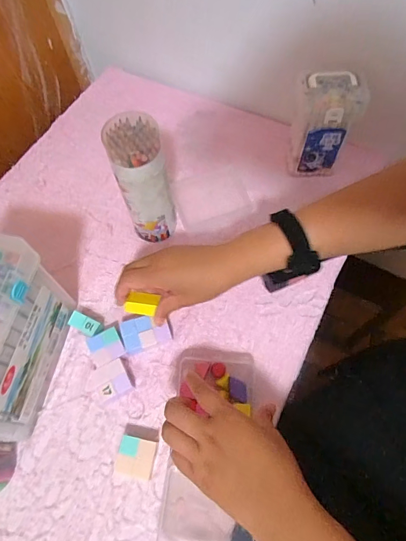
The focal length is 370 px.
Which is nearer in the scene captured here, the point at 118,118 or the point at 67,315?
the point at 118,118

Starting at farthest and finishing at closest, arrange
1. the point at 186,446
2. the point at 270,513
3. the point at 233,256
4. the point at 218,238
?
1. the point at 218,238
2. the point at 233,256
3. the point at 186,446
4. the point at 270,513

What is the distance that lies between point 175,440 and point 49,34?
78.2cm

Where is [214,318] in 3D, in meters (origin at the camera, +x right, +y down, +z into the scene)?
(0.015, 0.066, 0.502)

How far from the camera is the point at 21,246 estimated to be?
376 mm

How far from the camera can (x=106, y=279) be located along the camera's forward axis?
1.770 feet

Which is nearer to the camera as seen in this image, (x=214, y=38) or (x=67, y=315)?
(x=67, y=315)

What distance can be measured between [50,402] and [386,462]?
41.3 cm

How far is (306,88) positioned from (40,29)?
1.783 feet

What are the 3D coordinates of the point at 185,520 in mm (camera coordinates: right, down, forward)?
(-20, 276, 402)

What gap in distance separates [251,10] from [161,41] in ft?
0.85

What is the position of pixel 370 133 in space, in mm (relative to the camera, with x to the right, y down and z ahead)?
(278, -227, 607)

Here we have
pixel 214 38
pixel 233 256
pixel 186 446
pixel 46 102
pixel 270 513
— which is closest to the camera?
pixel 270 513

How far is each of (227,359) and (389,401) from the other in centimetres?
20.5

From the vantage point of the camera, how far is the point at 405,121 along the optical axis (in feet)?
1.87

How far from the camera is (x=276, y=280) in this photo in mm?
447

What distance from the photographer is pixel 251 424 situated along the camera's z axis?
33.6cm

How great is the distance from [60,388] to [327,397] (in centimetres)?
34.7

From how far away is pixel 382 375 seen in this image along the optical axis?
18.24 inches

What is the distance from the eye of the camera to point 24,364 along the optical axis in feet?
1.32

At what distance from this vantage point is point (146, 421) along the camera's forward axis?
449 millimetres

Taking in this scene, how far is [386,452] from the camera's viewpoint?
0.43 meters

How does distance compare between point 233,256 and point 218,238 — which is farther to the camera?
point 218,238
